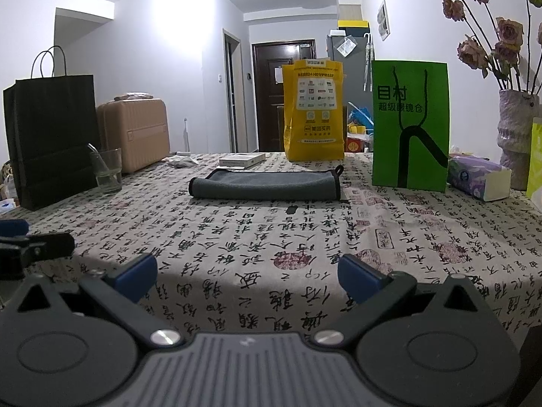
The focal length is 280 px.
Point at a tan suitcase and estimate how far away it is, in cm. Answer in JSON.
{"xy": [134, 126], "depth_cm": 80.0}
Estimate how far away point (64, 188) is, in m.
0.61
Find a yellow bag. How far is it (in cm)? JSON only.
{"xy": [313, 108], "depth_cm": 76.6}
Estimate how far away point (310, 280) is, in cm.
26.8
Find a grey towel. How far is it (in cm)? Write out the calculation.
Position in the image: (223, 184)
Endpoints: (188, 187), (339, 182)
Apparent size = √((339 - 188)² + (187 - 182)²) = 151 px
Real size ≈ 28.7 cm
Depth = focal length · real size / apparent size = 280 · 28.7 / 151 = 53.2 cm
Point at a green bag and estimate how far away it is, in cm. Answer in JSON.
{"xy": [411, 96], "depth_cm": 47.2}
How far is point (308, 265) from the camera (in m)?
0.30
